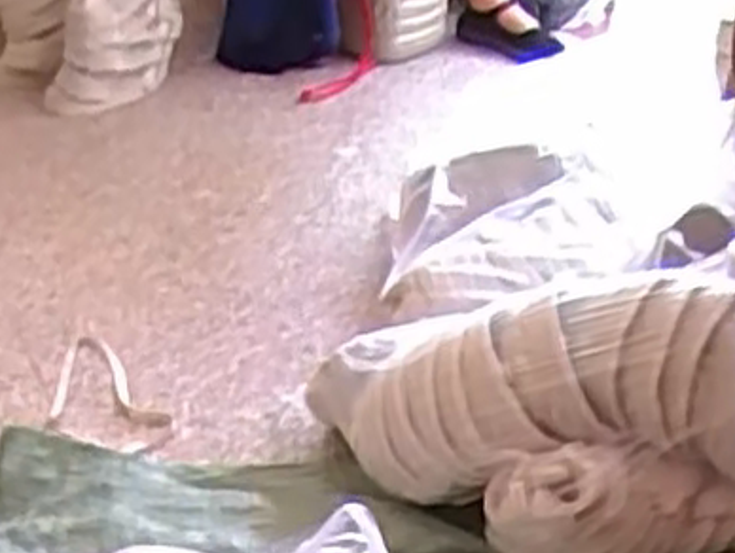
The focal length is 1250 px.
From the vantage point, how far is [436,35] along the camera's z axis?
2.664 metres

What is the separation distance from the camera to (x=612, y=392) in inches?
42.80

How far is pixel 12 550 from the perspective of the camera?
3.710 feet

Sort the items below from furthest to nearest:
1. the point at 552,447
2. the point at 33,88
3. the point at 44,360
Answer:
the point at 33,88 → the point at 44,360 → the point at 552,447

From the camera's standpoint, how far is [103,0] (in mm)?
1692

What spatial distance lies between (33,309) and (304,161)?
55.6 cm

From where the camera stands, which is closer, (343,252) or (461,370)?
(461,370)

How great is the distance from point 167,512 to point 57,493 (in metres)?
0.106

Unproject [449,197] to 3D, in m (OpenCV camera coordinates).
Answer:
(0.103, -0.098, 1.565)

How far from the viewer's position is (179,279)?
159.0cm

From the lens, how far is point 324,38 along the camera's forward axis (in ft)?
6.849

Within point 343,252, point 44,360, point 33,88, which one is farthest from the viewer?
point 33,88

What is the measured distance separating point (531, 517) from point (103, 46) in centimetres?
102.3

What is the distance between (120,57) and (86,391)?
0.604 metres

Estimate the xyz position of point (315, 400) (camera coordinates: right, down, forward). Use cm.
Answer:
(-5.1, 12.1, 122.7)

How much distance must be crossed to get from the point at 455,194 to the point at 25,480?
630 millimetres

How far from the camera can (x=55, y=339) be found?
56.11 inches

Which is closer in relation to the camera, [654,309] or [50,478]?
[654,309]

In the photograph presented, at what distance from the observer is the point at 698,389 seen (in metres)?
1.085

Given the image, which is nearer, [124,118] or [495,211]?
[495,211]

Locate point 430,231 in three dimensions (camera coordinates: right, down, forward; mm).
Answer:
(79, -55, 1559)

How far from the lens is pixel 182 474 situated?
125.7cm

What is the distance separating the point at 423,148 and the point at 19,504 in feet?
2.835
